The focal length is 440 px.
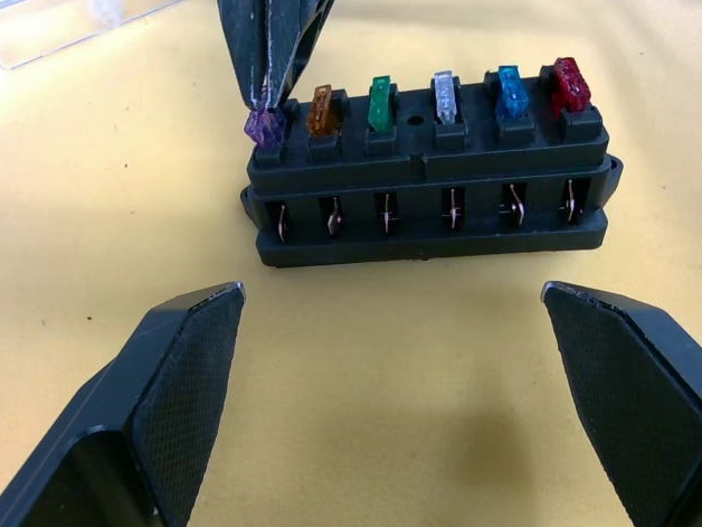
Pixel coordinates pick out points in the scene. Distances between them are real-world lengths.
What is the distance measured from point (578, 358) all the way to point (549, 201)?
0.155 feet

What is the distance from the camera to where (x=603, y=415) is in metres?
0.077

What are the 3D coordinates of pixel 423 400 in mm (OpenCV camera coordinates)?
(17, 33, 107)

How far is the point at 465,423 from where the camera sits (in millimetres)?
103

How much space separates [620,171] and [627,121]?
5.1 centimetres

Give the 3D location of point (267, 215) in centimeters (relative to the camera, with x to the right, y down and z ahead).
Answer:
(-2.3, -1.3, 12.1)

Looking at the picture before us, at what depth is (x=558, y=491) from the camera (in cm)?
9.4

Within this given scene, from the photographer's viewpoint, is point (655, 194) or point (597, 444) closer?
point (597, 444)

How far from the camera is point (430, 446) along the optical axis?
10.1 cm

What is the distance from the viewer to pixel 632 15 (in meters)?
0.200

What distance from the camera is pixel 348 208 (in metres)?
0.120

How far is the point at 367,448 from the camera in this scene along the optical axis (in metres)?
0.101

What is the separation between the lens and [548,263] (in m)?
0.130

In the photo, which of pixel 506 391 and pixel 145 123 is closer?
pixel 506 391

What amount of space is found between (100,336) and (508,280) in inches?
4.44

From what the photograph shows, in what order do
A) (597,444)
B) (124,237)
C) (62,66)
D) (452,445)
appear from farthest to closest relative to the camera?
(62,66) → (124,237) → (452,445) → (597,444)

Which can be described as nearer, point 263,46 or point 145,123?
point 263,46

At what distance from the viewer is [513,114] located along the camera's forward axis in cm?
10.9

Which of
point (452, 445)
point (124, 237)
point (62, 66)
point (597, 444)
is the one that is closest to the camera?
point (597, 444)

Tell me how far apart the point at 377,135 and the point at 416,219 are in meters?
0.026

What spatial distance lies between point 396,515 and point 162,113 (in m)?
0.153

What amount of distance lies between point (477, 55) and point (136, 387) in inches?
7.07

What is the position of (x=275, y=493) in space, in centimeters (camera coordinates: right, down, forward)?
(-1.6, 5.0, 9.6)
